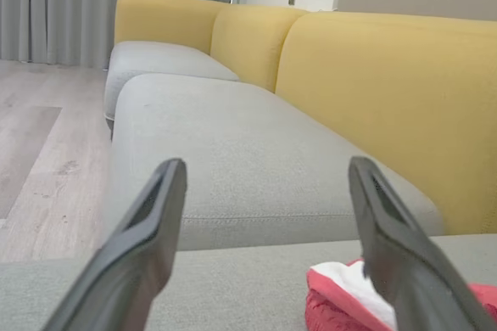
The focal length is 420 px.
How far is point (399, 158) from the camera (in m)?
0.922
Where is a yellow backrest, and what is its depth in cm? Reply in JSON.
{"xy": [485, 105], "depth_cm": 73.4}
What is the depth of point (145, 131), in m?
0.858
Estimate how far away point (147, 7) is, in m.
2.604
